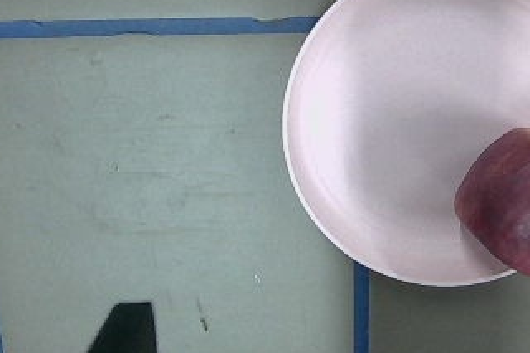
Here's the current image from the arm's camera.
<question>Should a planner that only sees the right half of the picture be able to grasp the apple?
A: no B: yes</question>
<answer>B: yes</answer>
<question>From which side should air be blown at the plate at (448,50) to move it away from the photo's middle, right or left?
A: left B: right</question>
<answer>A: left</answer>
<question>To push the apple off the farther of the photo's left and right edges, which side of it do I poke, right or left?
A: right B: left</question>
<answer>A: right</answer>
